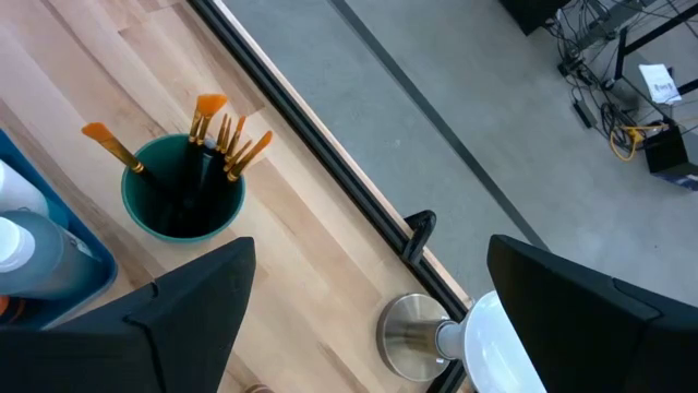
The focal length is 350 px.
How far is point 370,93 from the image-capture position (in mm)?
1670

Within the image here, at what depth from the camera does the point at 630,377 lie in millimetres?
62

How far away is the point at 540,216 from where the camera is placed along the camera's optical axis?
74.03 inches

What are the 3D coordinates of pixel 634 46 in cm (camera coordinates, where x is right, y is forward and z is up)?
(203.1, 249.5, 104.3)

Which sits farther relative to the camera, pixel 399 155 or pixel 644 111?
pixel 644 111

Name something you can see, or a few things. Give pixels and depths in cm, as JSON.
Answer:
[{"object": "green cup", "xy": [183, 202], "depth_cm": 32.7}, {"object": "metal stand", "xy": [425, 334], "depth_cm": 39.2}, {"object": "brushes", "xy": [224, 138], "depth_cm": 28.3}]

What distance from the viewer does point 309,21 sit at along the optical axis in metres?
1.658

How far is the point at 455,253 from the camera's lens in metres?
1.580

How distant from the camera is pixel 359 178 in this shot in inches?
18.30

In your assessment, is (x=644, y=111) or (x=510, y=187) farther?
(x=644, y=111)

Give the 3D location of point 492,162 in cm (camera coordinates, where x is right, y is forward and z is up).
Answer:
(75.8, 186.3, 16.6)

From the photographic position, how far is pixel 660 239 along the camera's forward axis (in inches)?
89.07

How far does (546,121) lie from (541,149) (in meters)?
0.227

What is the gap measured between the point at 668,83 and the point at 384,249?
3210mm

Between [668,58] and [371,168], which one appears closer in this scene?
[371,168]

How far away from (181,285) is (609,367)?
8.5cm

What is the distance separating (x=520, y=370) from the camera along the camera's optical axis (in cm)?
27.9

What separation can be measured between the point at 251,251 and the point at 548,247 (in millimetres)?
2051
